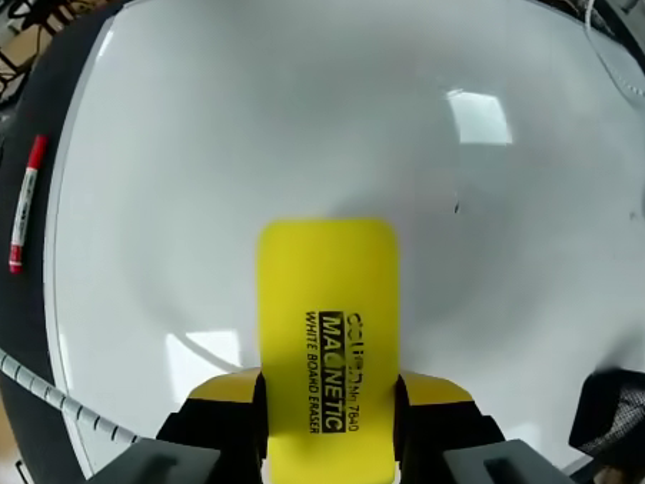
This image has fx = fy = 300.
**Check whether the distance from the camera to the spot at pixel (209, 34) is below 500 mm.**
Yes.

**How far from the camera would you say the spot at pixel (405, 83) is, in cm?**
20.6

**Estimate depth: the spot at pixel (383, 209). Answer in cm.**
19.0

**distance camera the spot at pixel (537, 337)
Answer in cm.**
17.6

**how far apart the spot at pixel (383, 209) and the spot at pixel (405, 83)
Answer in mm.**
107

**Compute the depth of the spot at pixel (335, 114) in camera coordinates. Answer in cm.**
20.0

